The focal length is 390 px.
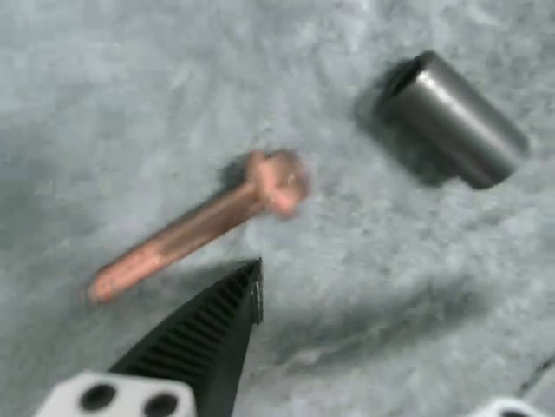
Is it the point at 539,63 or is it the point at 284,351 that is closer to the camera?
the point at 539,63

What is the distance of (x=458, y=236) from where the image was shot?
5.27 inches

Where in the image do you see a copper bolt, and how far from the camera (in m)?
(192,228), 0.125 m

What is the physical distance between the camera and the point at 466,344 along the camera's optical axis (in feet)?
0.490

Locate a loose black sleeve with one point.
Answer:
(455, 117)

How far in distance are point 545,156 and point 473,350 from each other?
0.250 feet

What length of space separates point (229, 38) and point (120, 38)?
31 mm

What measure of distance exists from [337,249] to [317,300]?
0.022 m

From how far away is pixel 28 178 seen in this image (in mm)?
128

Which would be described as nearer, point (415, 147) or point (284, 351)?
point (415, 147)

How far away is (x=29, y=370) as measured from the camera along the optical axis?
155mm

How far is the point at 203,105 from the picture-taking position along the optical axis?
0.392 ft

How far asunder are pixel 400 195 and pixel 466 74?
0.041 meters

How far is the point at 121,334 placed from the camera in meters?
0.151

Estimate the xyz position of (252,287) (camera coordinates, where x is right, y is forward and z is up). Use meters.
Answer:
(-0.008, 0.118, -0.024)

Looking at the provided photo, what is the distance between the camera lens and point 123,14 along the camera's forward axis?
111 millimetres

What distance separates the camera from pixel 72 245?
138 mm

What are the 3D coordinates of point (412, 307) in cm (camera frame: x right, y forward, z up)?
(5.0, 14.7, -3.8)
